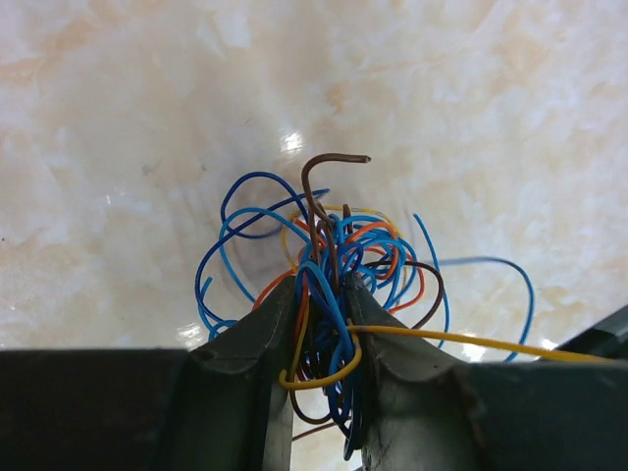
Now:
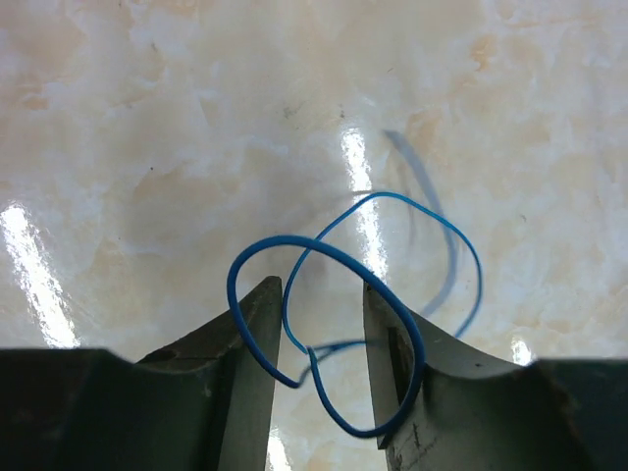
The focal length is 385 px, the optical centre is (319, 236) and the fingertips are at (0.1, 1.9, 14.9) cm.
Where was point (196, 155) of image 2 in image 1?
[52, 221]
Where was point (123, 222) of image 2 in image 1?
out of view
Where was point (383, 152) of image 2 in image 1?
[249, 198]
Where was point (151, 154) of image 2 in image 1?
[2, 225]
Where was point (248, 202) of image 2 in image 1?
[115, 260]
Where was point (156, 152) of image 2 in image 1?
[6, 223]
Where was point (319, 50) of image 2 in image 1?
[172, 108]
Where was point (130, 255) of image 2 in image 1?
out of view
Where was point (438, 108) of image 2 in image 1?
[300, 151]
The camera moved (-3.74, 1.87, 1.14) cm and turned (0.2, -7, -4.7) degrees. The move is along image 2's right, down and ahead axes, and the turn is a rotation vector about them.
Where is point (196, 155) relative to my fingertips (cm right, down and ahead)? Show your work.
In image 1: (52, 221)
Lens distortion: small
Without the rotation = (52, 221) rotated by (-0.2, 7, 4.7) degrees = (118, 205)
Disparity in x = 118 - 196 = -78 px
Pixels from centre = 118 - 319 = -201 px
Depth = (focal length * move right - pixels from centre * move ahead) / disparity = (385 * (-3.74) - (-201) * 1.14) / (-78) = (-1439.9 - (-229.14)) / (-78) = -1210.76 / (-78) = 15.5 cm
Right of the camera = (x - centre x) * depth / focal length = (196 - 319) * 15.5 / 385 = -5.0 cm
Down from the camera = (y - centre y) * depth / focal length = (155 - 236) * 15.5 / 385 = -3.3 cm
From the fingertips = (right, down, depth) - fingertips = (-5.0, -3.3, 15.5) - (0.1, 1.9, 14.9) = (-5.1, -5.2, 0.6) cm
Between the fingers? no
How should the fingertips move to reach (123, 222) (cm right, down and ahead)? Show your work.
In image 1: out of view, so can't triangulate
Depth: about 14.7 cm
Right of the camera = (x - centre x) * depth / focal length = (123 - 319) * 14.7 / 385 = -7.5 cm
Down from the camera = (y - centre y) * depth / focal length = (222 - 236) * 14.7 / 385 = -0.5 cm
From the fingertips = (right, down, depth) - fingertips = (-7.5, -0.5, 14.7) - (0.1, 1.9, 14.9) = (-7.6, -2.4, -0.2) cm
Between the fingers? no
